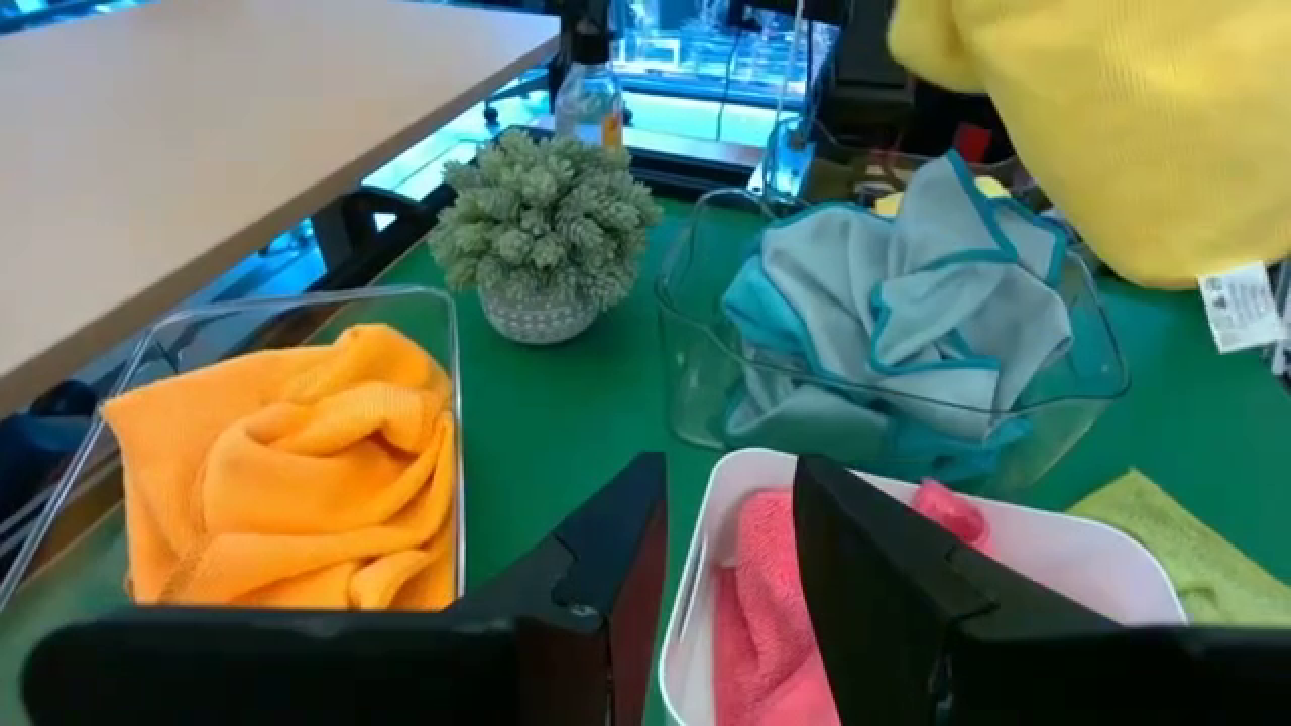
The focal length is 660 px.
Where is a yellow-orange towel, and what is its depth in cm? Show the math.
Position in the image: (289, 452)
Opposite edges: (126, 466), (454, 466)
Span in the image = 454 - 126 = 328 px
Real span ~ 13.3 cm
Depth = focal length * real span / span in the image = 660 * 13.3 / 328 = 26.8 cm
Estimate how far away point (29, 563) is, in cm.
33.3
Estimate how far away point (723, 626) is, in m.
0.33
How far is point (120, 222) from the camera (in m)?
0.57
